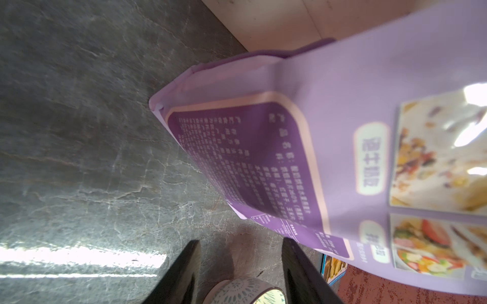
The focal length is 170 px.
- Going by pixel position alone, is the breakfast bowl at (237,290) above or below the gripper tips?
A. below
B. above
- A
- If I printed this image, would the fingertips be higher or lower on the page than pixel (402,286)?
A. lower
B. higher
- B
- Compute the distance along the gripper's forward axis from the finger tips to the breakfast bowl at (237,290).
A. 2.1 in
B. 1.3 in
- B
